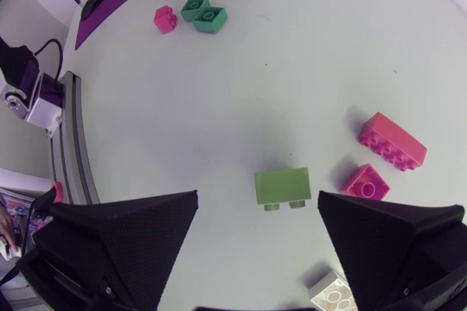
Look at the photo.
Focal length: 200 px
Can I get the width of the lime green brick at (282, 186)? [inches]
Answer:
From the image, the width of the lime green brick at (282, 186) is estimated at 0.7 inches.
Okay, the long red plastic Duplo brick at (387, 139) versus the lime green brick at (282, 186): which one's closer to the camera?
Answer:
Checking the long red plastic Duplo brick at (387, 139) against the lime green brick at (282, 186), the one with less depth is the lime green brick.
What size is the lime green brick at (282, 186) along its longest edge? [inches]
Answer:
Physically, the lime green brick at (282, 186) is about 1.2 inches in length.
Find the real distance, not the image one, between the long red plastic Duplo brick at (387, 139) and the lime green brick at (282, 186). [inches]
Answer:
The long red plastic Duplo brick at (387, 139) and the lime green brick at (282, 186) sit about 4.0 inches from each other.
